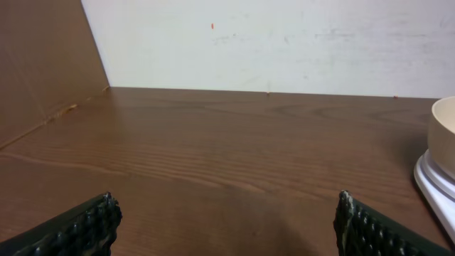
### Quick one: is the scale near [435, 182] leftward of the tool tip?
No

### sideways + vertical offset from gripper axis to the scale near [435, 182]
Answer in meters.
Right by 0.246 m / down by 0.106 m

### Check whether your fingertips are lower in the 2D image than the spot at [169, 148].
Yes

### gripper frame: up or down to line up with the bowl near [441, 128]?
Down

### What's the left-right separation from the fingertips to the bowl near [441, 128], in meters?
Right by 0.231 m

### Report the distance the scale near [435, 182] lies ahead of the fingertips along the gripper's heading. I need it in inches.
5.8 in

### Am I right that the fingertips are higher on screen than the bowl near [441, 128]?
No

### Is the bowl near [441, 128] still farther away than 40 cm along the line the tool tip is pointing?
No

